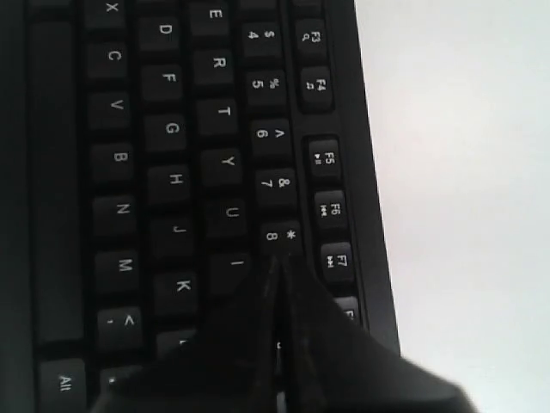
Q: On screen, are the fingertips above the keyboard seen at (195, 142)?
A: no
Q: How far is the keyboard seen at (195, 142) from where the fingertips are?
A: 6.8 cm
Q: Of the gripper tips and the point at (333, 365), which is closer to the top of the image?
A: the gripper tips
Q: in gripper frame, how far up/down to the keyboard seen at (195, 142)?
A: up: 3.6 cm
